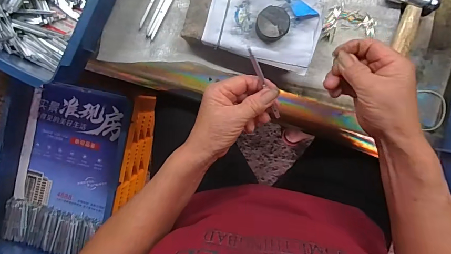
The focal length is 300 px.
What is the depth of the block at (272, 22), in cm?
36.3
